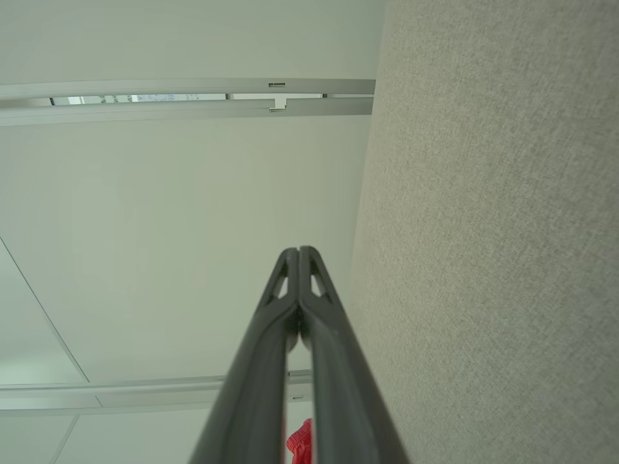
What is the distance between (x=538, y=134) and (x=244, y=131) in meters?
0.639

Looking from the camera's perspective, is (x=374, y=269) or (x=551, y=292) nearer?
(x=551, y=292)

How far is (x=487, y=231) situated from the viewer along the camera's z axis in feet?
0.645

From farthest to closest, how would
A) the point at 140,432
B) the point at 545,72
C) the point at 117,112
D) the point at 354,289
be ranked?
1. the point at 140,432
2. the point at 117,112
3. the point at 354,289
4. the point at 545,72

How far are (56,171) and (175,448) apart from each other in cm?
90.8

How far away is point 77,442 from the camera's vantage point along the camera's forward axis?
3.084 feet

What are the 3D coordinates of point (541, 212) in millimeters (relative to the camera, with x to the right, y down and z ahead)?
(113, -9, 160)

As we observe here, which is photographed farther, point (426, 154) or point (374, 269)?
point (374, 269)

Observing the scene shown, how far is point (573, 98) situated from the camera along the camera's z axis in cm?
14.0

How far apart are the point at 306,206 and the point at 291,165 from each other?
12.1cm

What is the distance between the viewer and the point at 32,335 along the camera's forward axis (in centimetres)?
91.7

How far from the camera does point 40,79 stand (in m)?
0.612

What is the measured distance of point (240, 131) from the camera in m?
0.713

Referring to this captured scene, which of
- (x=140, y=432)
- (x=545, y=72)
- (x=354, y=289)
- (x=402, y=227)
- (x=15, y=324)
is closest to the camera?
(x=545, y=72)

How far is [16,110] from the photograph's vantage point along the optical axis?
616mm

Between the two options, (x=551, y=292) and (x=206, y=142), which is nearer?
(x=551, y=292)

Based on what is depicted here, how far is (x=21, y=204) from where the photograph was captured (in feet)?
2.337

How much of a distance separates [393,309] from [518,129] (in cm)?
22.1

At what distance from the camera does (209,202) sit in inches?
31.15

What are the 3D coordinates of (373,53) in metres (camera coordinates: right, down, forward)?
(0.134, -0.374, 0.670)

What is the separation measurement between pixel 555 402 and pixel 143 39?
2.575ft

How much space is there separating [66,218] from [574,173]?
942mm

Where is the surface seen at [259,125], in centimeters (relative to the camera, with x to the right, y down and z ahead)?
(-11.3, -24.1, 71.0)
